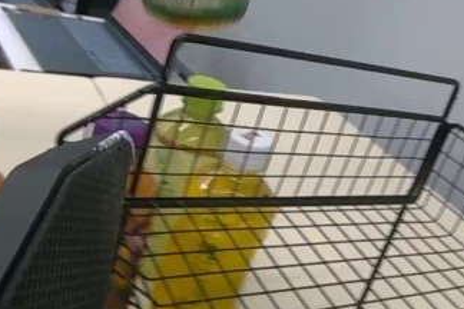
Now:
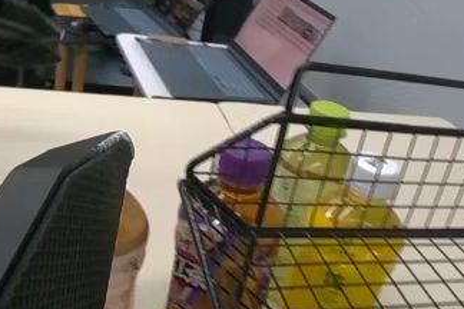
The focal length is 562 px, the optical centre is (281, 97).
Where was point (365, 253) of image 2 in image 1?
[238, 221]
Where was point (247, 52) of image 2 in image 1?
[124, 26]
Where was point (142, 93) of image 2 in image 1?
[9, 66]
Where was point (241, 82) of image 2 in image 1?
[118, 57]
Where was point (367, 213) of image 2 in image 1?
[239, 183]
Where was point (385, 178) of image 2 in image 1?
[257, 149]
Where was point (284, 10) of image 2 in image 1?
out of view
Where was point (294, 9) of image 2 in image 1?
out of view
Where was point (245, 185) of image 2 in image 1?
hidden
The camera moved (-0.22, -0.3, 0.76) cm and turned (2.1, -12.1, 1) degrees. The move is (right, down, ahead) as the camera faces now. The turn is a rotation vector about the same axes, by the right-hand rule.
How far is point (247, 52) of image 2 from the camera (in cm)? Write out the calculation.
In image 1: (124, 26)
Lens distortion: small
With the camera's turn undone = (124, 26) rotated by (-2.1, 12.1, -1) degrees = (246, 51)
Disparity in x = 246 - 247 = -1 px, too small to triangulate
Estimated depth ~ 132.8 cm
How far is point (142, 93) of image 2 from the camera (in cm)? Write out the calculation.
In image 1: (9, 66)
Lens distortion: small
With the camera's turn undone = (9, 66) rotated by (-2.1, 12.1, -1) degrees = (144, 92)
Disparity in x = 144 - 142 = 2 px, too small to triangulate
Estimated depth ~ 107.8 cm
